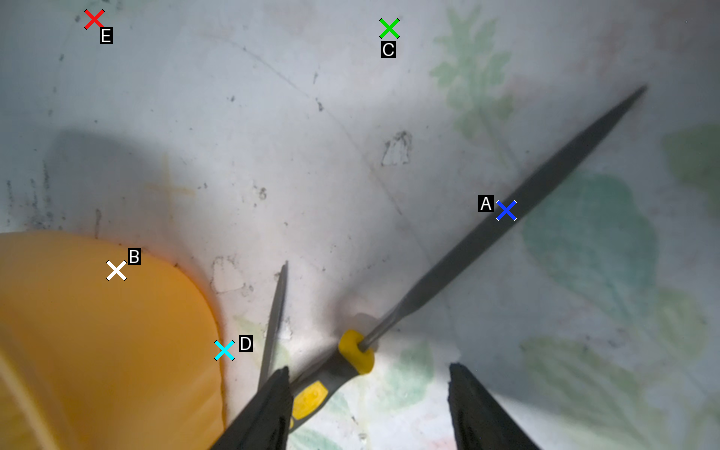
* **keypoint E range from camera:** 121 millimeters
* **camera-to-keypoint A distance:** 85 millimeters
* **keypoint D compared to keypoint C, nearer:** keypoint C
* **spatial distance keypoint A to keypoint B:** 155 millimeters
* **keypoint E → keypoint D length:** 165 millimeters
